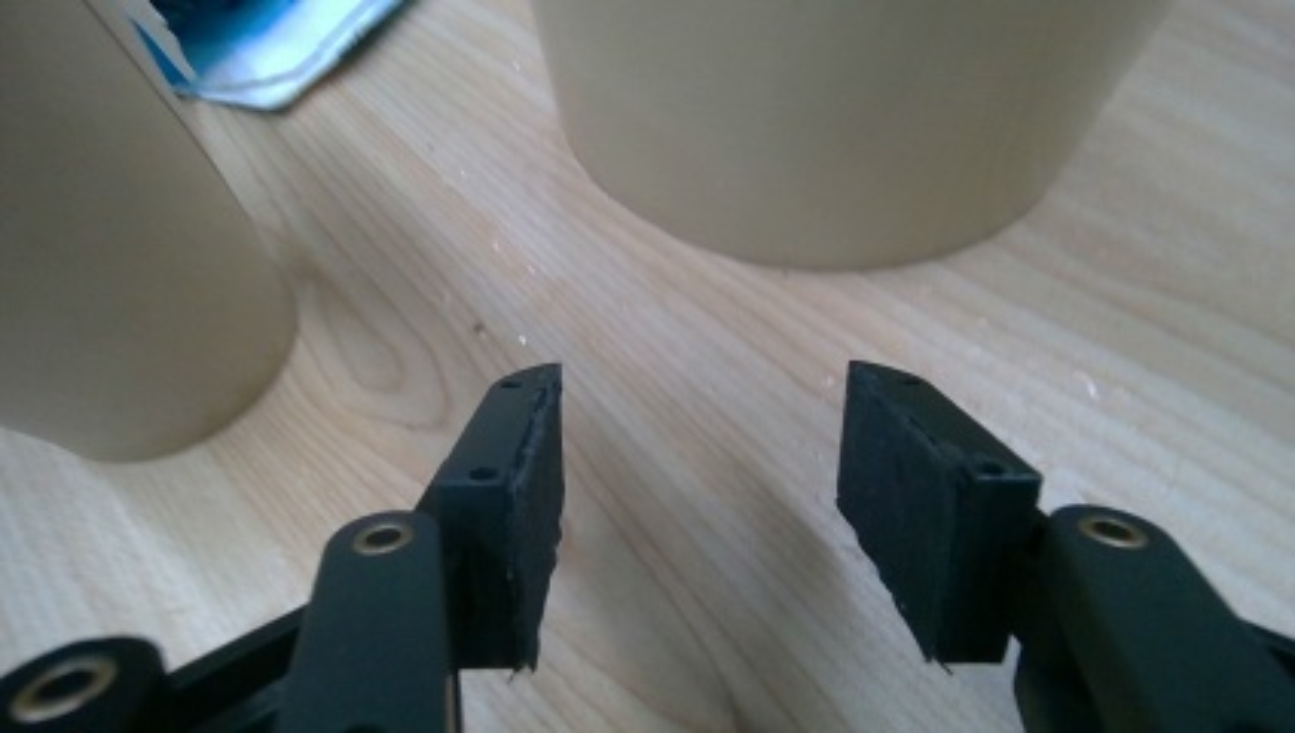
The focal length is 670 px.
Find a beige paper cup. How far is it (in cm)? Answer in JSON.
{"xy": [826, 132], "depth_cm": 11.7}
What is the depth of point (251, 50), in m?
0.192
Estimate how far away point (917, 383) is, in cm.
8.8
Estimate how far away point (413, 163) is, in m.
0.168
